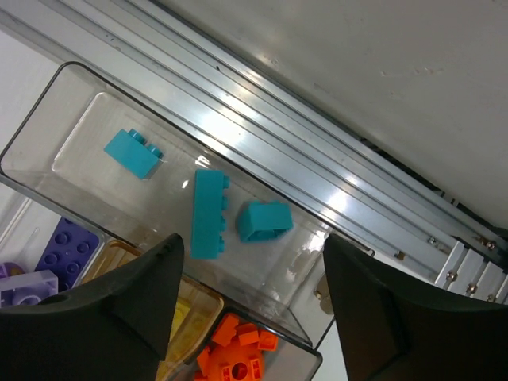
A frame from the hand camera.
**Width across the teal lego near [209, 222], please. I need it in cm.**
2.0 cm

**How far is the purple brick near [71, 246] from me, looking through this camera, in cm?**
21.8 cm

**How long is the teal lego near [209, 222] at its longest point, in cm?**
6.3 cm

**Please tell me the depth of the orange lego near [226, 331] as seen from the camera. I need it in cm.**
24.4 cm

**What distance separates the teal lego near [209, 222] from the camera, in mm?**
219 mm

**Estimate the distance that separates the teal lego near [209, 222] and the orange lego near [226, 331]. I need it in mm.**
92 mm

